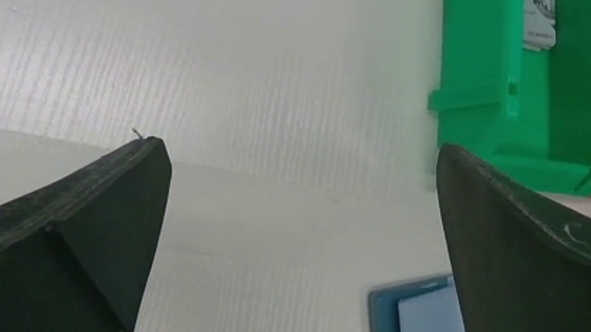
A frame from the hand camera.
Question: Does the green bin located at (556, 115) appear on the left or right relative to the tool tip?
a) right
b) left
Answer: a

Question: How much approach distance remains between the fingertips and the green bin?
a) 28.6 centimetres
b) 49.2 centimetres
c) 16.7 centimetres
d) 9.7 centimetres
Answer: c

